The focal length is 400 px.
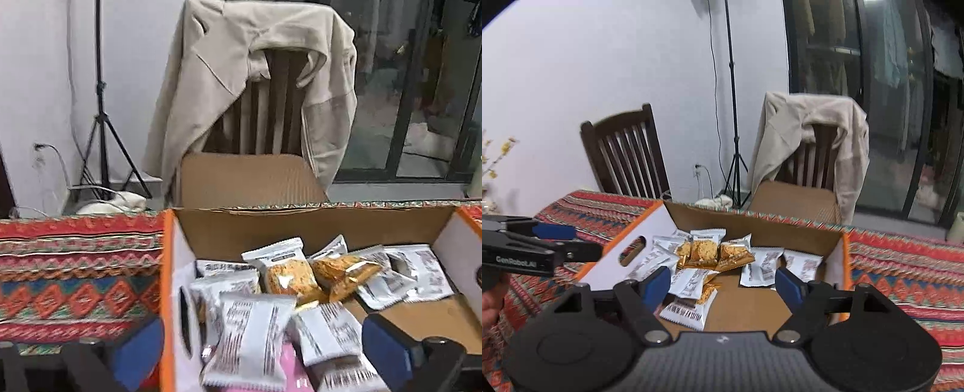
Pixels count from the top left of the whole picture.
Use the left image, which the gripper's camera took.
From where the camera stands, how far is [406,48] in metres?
1.914

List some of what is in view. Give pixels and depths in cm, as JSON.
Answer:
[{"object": "light-stand tripod", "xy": [103, 123], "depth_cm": 158.3}, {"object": "open cardboard box", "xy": [311, 224], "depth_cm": 40.7}, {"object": "beige jacket", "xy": [218, 58], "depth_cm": 102.4}]

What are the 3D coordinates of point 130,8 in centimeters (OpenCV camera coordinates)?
(-44.4, -74.8, 142.4)

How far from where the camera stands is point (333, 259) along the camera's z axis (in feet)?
1.243

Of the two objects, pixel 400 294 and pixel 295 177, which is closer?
pixel 400 294

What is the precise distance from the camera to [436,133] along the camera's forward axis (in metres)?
2.499

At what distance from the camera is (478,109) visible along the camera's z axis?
211.9 cm

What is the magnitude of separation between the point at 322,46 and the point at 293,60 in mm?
90

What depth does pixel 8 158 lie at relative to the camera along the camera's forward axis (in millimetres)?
1038

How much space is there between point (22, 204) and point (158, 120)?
52.7 centimetres

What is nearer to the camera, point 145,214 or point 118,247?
point 118,247

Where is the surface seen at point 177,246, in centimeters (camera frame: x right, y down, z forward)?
(-5.6, 4.4, 34.8)

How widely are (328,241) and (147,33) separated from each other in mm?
1382

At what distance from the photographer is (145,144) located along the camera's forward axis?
1.737m

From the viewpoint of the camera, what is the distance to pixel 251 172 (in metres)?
1.080

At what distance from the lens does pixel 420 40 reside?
183.7cm

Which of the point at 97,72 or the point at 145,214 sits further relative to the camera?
the point at 97,72

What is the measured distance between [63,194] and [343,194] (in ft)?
4.539
